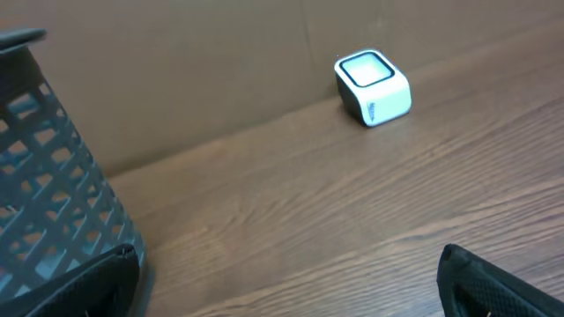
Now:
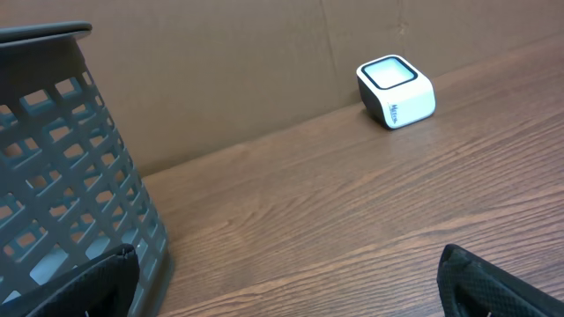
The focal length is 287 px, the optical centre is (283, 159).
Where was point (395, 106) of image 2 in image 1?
[372, 104]
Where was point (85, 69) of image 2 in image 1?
[42, 80]
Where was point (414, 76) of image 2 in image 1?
[391, 73]
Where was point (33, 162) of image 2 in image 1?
out of view
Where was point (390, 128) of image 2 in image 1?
[368, 126]
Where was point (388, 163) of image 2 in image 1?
[366, 164]
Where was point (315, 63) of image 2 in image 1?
[291, 57]
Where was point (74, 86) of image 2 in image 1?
[31, 102]
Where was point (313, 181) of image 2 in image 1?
[293, 183]
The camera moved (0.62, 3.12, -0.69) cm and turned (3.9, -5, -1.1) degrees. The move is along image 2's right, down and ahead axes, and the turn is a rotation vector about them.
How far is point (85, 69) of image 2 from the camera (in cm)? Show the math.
Match in image 1: (42, 80)
Lens distortion: small
With the camera's turn undone = (42, 80) rotated by (-3.9, 5, 1.1) degrees = (86, 101)
Shift in y = 101 − 69 = 32 px
Pixels from centre = 101 − 159 = -58 px
Depth = (focal length × move down − pixels from centre × move ahead) / shift = (287 × 3.12 − (-58) × (-0.69)) / 32 = (895.44 − 40.02) / 32 = 855.42 / 32 = 26.7 cm
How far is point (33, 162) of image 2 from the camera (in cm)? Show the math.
Match in image 1: out of view, so can't triangulate
Estimated depth ≈ 19.0 cm
